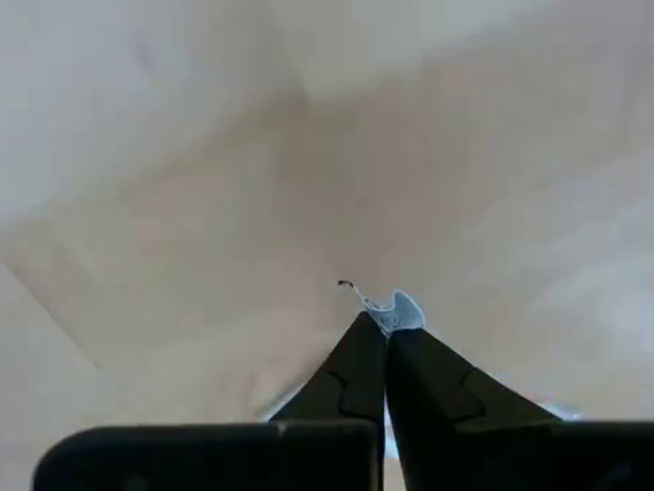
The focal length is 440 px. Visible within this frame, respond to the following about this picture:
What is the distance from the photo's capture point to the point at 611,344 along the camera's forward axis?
159 millimetres

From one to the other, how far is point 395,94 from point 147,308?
0.301 ft

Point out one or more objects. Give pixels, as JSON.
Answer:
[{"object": "small white packet", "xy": [401, 313]}]

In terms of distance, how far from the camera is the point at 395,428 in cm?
9.0

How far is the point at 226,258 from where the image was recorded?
0.413ft

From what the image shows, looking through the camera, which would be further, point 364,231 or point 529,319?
point 529,319

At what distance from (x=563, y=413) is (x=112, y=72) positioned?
192mm

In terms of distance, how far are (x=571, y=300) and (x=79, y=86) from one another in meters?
0.16

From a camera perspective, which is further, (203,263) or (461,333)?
(461,333)

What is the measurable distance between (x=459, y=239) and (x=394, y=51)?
2.25 inches

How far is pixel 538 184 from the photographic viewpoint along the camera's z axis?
12.7 cm

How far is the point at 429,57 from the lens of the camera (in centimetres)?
10.9

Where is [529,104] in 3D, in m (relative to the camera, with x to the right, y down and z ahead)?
(0.054, -0.038, 0.117)

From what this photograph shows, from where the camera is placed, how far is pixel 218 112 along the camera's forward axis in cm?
10.9

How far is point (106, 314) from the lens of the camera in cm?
12.9

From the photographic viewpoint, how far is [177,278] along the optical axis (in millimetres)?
127

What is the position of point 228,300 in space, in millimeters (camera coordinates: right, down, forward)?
(-29, 16, 132)

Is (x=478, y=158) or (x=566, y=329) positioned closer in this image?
(x=478, y=158)
